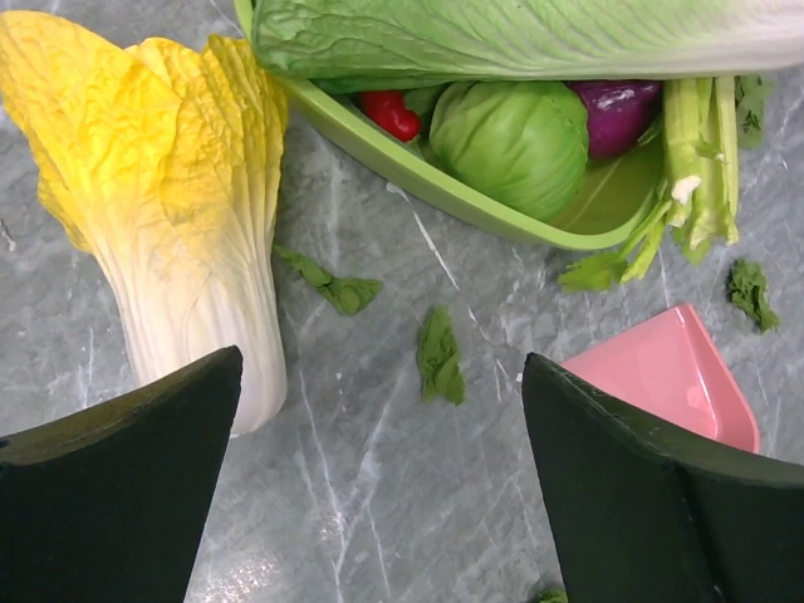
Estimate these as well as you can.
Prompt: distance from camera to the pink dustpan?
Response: The depth is 37.8 centimeters.

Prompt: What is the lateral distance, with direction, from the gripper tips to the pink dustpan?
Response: About 20.7 centimeters to the right.

